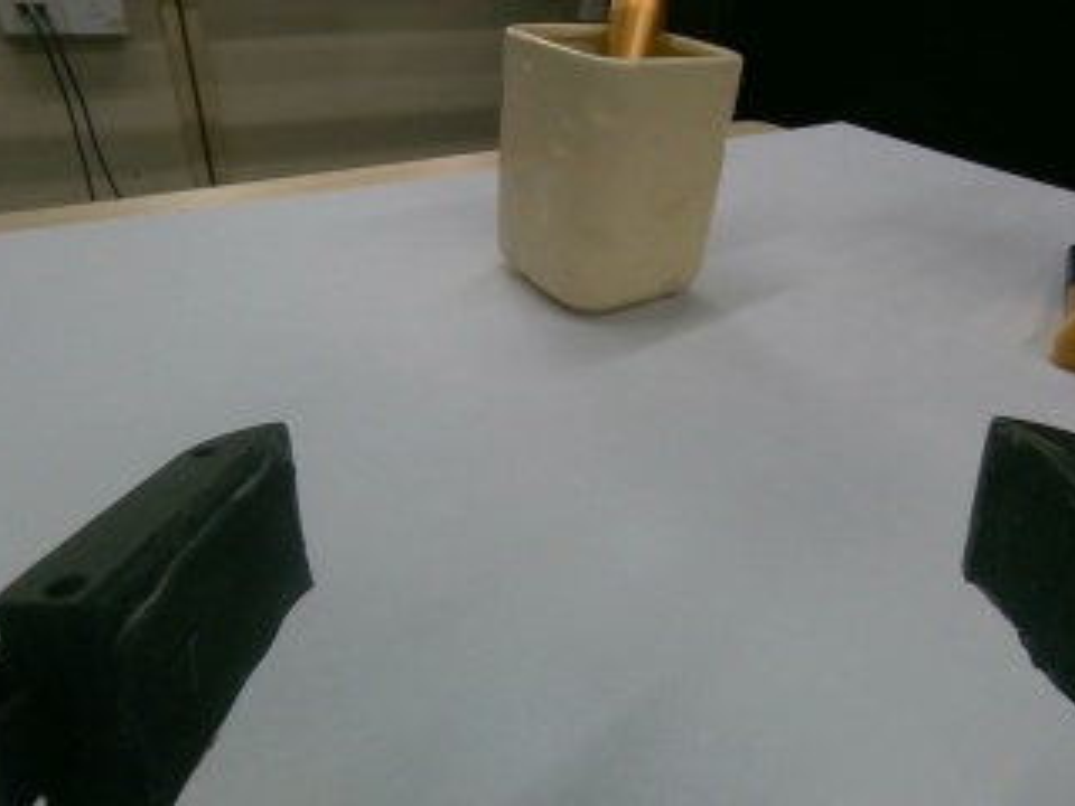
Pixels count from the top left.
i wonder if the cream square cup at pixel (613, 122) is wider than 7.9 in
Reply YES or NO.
NO.
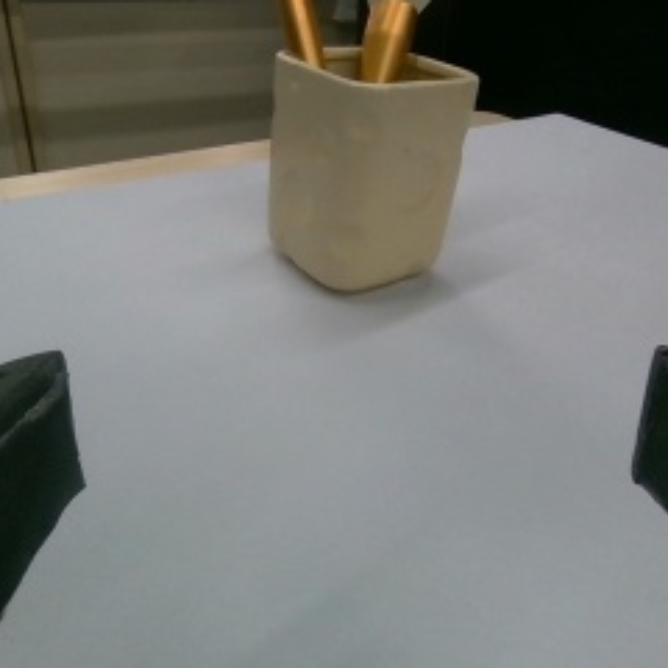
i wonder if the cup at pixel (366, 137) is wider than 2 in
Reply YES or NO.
YES.
